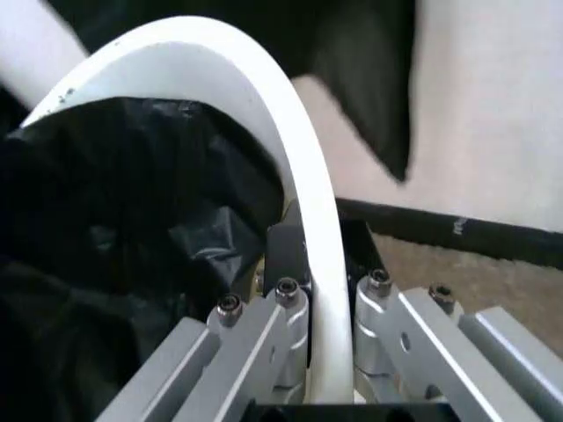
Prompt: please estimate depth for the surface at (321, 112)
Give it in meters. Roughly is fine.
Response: 0.29 m

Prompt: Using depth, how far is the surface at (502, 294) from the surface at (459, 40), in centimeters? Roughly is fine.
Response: 25 cm

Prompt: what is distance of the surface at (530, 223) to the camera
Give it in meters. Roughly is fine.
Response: 0.28 m

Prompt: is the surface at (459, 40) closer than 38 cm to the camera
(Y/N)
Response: Y

